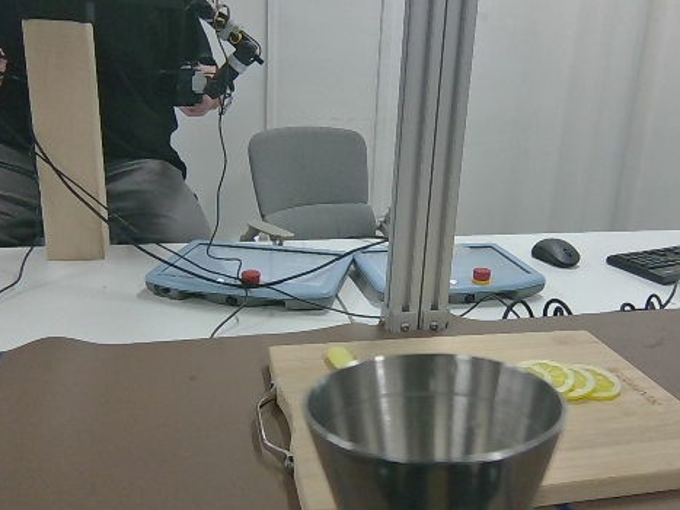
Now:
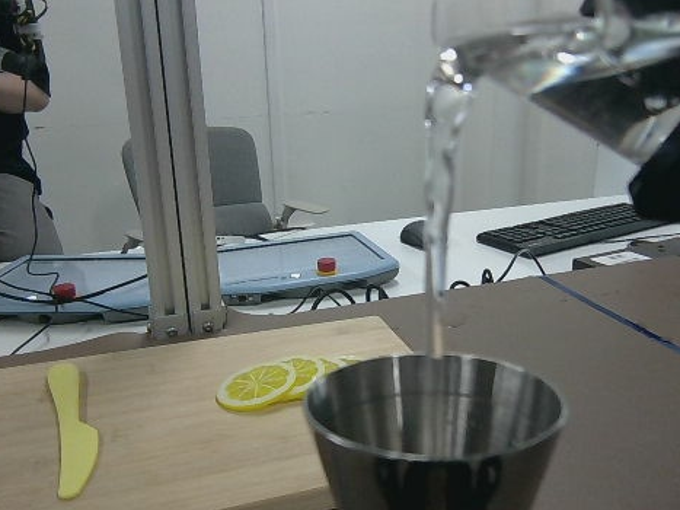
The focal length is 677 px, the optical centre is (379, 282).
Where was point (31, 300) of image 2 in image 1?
[219, 282]
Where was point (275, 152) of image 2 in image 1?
[378, 155]
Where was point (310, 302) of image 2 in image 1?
[467, 308]
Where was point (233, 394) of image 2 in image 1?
hidden
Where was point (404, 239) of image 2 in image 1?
[536, 255]
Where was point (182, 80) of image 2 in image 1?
[452, 108]
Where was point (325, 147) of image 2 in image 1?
hidden
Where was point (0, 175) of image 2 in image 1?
[158, 161]
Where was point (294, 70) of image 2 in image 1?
hidden
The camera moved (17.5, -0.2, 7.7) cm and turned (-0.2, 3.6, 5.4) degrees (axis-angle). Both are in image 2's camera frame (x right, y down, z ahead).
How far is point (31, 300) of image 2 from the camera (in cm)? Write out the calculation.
In image 1: (219, 282)
Lens distortion: small
Without the rotation = (219, 282) rotated by (0.2, -3.6, -5.4) degrees = (174, 297)
Disparity in x = 174 - 31 = 143 px
Pixels from centre = 174 - 379 = -205 px
Depth = (focal length * move right - pixels from centre * move ahead) / disparity = (677 * 17.5 - (-205) * 7.7) / 143 = (11847.5 - (-1578.5)) / 143 = 13426 / 143 = 93.9 cm
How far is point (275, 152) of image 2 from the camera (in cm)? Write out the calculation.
In image 1: (378, 155)
Lens distortion: small
Without the rotation = (378, 155) rotated by (0.2, -3.6, -5.4) degrees = (323, 155)
Disparity in x = 323 - 275 = 48 px
Pixels from centre = 323 - 379 = -56 px
Depth = (focal length * move right - pixels from centre * move ahead) / disparity = (677 * 17.5 - (-56) * 7.7) / 48 = (11847.5 - (-431.2)) / 48 = 12278.7 / 48 = 255.8 cm
